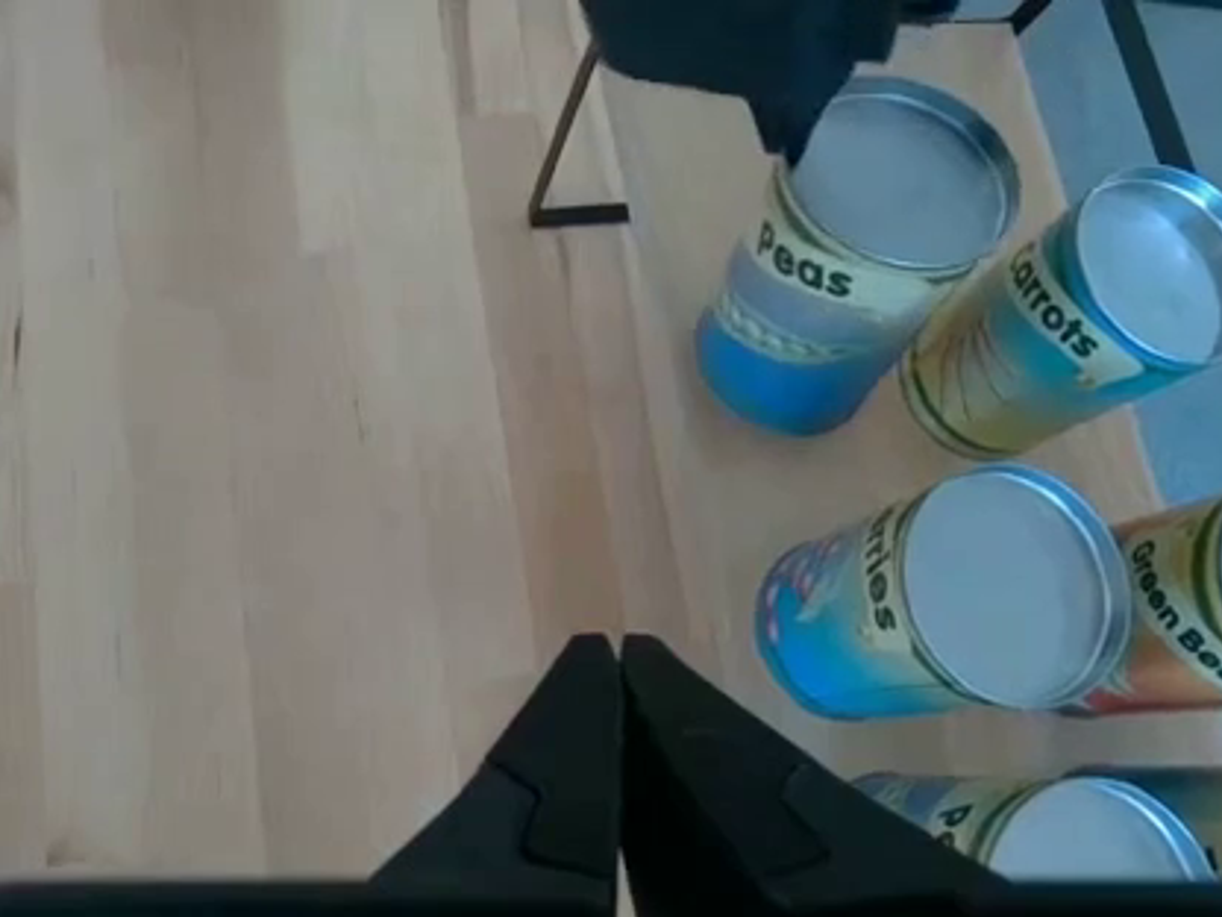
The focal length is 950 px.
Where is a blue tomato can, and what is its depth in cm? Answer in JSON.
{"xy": [950, 606], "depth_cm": 25.5}
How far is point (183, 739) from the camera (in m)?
0.444
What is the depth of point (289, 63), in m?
0.538
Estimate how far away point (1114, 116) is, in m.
1.657
